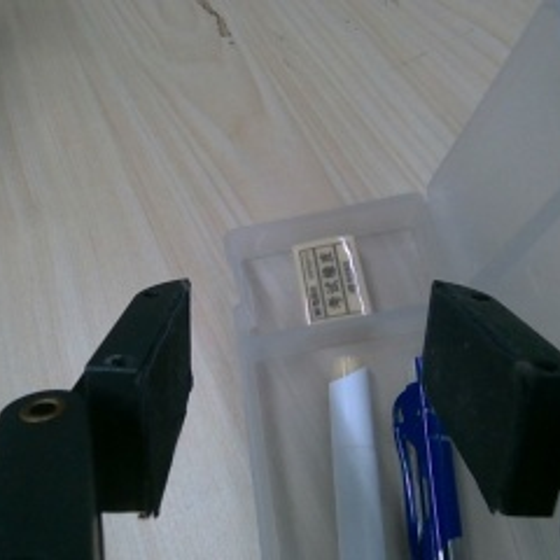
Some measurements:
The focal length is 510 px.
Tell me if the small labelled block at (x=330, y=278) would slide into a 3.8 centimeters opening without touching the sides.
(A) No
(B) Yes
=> (B) Yes
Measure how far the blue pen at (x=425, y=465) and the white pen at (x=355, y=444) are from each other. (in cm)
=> 2.0 centimeters
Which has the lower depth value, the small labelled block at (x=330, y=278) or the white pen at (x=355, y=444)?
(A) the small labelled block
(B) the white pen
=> (B) the white pen
